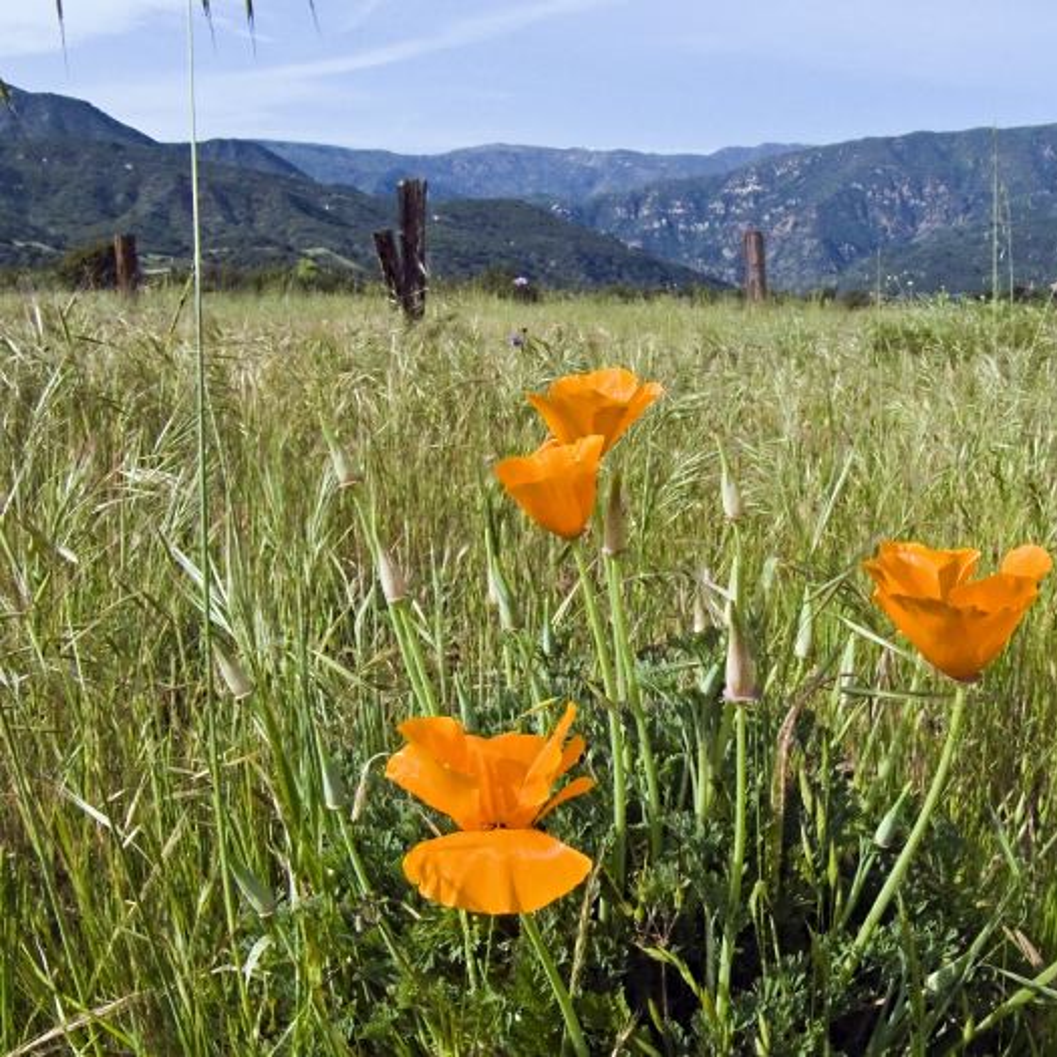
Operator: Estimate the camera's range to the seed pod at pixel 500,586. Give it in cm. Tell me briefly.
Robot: Maybe 56.8 centimeters.
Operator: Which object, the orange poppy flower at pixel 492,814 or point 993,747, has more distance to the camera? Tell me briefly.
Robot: Point 993,747, by depth.
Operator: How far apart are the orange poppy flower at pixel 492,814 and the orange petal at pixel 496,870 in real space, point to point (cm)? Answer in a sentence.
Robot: They're about 2.6 centimeters apart.
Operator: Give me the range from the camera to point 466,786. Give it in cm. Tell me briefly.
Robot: Close to 44.9 centimeters.
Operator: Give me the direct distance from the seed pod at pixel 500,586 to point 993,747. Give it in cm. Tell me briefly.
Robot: About 33.4 centimeters apart.
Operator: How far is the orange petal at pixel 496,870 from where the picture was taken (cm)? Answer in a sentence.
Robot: It's about 43.0 centimeters away.
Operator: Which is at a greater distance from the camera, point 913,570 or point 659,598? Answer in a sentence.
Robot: Point 659,598 is the more distant one.
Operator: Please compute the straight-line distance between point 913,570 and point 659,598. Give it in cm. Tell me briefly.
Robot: Approximately 35.7 centimeters.
